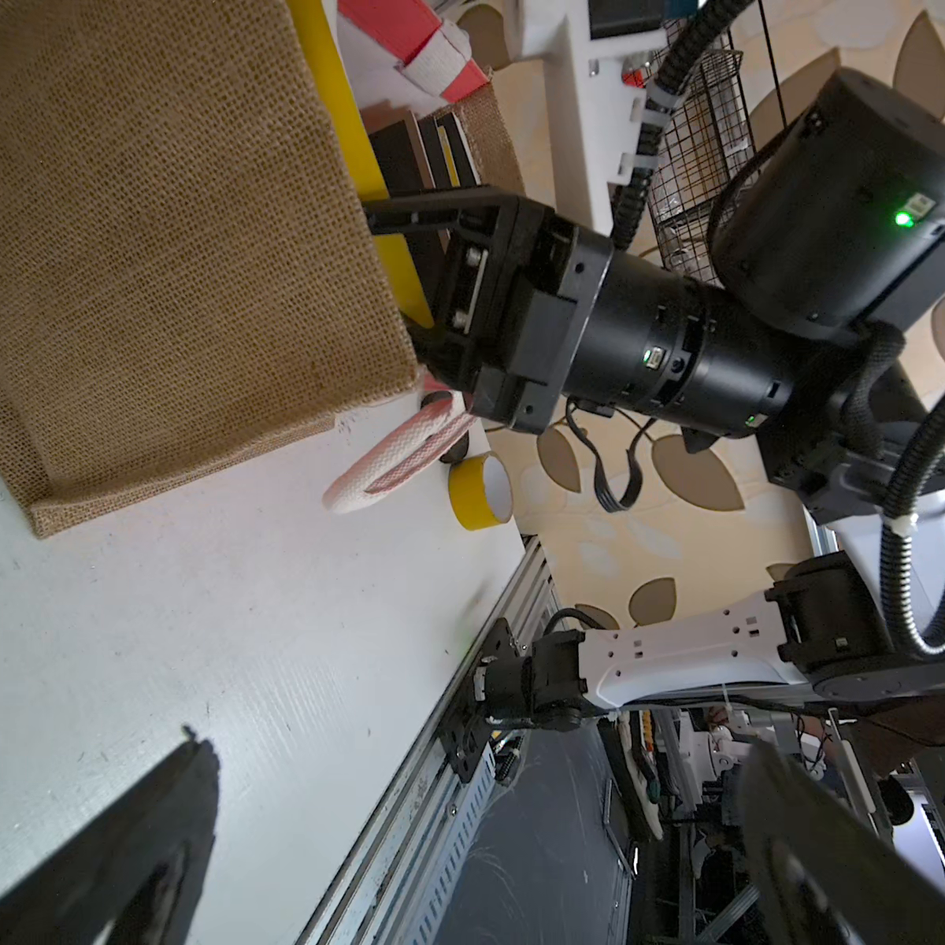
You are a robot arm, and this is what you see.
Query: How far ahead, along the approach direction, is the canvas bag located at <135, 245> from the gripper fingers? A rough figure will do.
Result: 14 centimeters
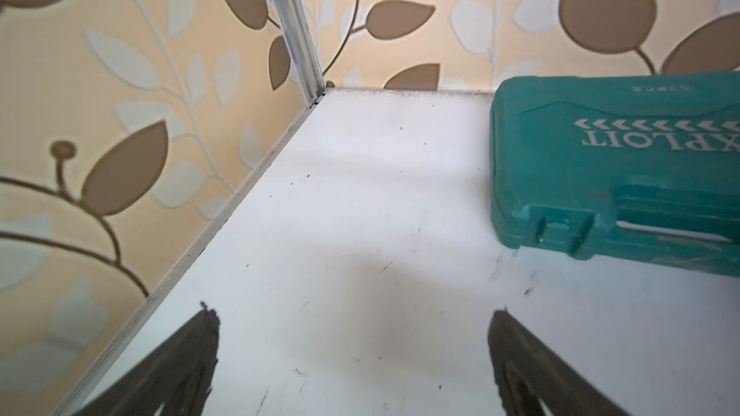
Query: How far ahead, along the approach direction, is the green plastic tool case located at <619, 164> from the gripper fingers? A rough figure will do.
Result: 12 centimeters
